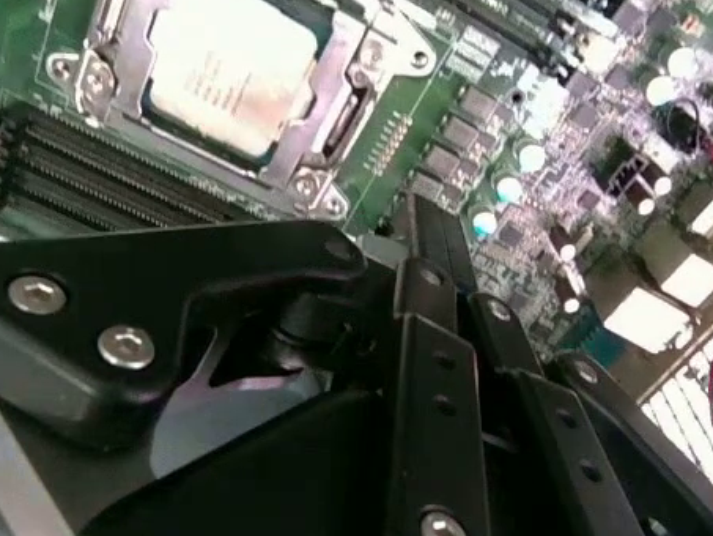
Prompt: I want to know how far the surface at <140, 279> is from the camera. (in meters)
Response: 0.086 meters.

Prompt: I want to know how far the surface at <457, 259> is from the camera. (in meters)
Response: 0.140 meters.

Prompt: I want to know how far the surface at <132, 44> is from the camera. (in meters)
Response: 0.183 meters.

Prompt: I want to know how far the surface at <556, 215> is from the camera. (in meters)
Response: 0.211 meters.

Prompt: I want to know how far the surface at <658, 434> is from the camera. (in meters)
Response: 0.109 meters.

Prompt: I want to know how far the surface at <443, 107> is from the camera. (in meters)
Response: 0.194 meters.

